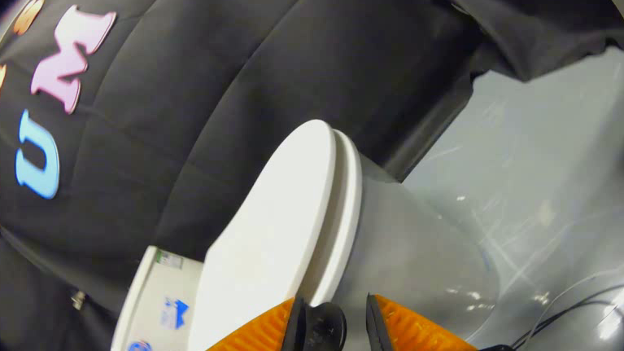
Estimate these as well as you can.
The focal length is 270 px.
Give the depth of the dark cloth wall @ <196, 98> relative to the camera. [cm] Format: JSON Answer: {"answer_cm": 61.6}
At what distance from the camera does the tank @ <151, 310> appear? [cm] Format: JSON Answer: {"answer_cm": 37.4}
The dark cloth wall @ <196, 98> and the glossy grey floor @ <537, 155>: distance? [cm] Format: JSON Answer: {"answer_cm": 80.2}
